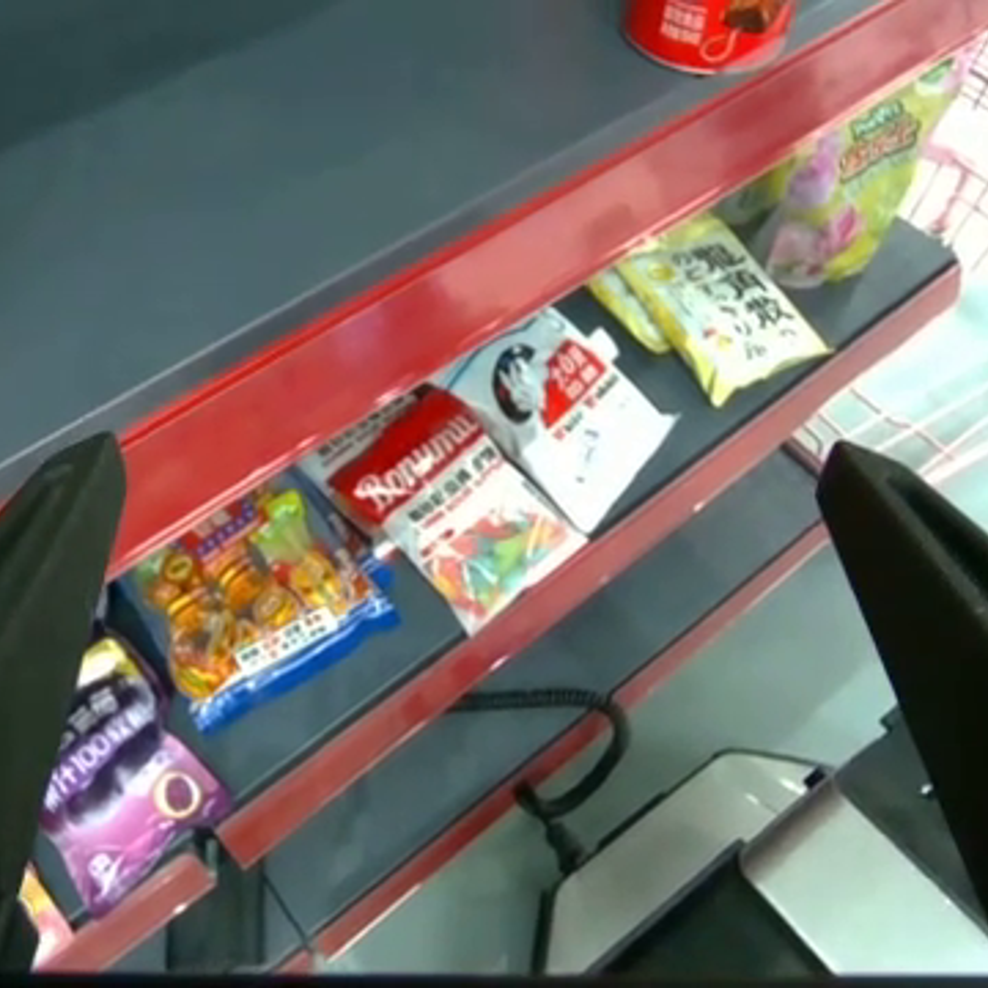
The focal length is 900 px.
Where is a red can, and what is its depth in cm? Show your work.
Location: (690, 45)
Edges: (627, 37), (783, 37)
Span in the image = 783 − 627 = 156 px
Actual span ≈ 6.1 cm
Depth = focal length × actual span / span in the image = 900 × 6.1 / 156 = 35.2 cm
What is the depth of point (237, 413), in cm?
29.1
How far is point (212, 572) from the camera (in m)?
0.677
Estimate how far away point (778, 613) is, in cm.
125.3
